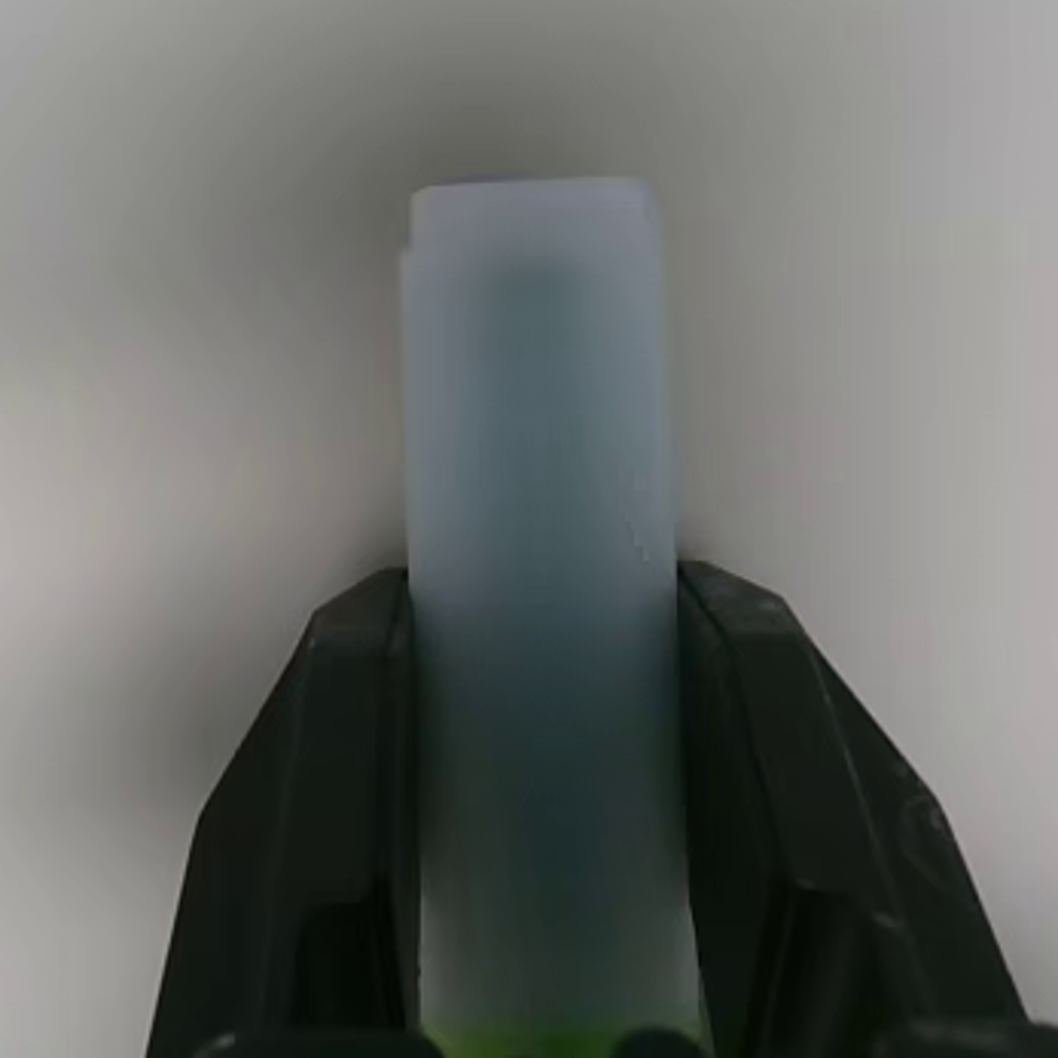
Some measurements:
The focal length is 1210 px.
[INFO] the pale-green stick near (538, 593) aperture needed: 2.4 cm
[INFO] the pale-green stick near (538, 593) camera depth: 10.7 cm
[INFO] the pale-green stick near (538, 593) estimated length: 7.5 cm
